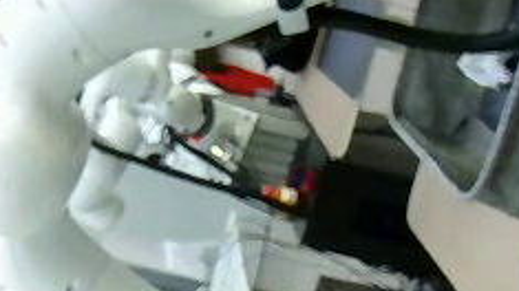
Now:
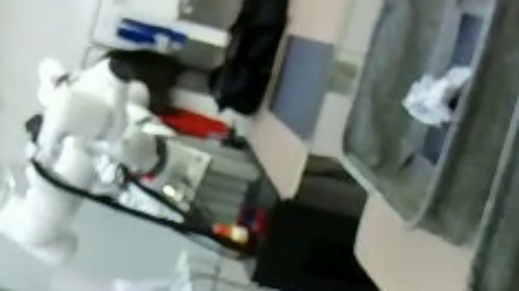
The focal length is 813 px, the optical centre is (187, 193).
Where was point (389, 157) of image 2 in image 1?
[443, 121]
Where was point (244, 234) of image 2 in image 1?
[293, 195]
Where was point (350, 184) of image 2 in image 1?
[402, 145]
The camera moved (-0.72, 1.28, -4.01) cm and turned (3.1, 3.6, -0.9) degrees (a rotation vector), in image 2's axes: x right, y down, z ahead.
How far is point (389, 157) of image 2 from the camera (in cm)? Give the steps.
In image 1: (443, 121)
Lens distortion: too large to triangulate
Estimated depth ≈ 88.3 cm
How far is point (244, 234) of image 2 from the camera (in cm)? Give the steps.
In image 1: (293, 195)
Lens distortion: small
Corrected for the turn = (293, 195) rotated by (-3.1, -3.6, 0.9) degrees = (241, 240)
Disparity in y = 240 - 234 = 6 px, too small to triangulate
Estimated depth ≈ 197.2 cm
